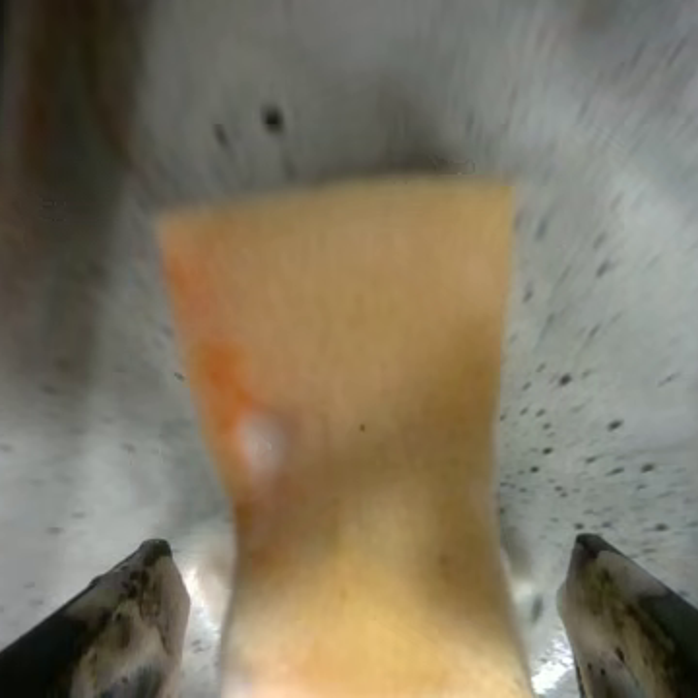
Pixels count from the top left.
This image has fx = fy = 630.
Input: If I'm looking through this camera, how far away is the yellow sponge near column 338, row 349? Write numbers in words.
Output: Ten centimetres.
Input: Could you tell me the side and height adjustment to line the gripper up with the yellow sponge near column 338, row 349? Write numbers in words.
Output: One centimetre left, three centimetres up.
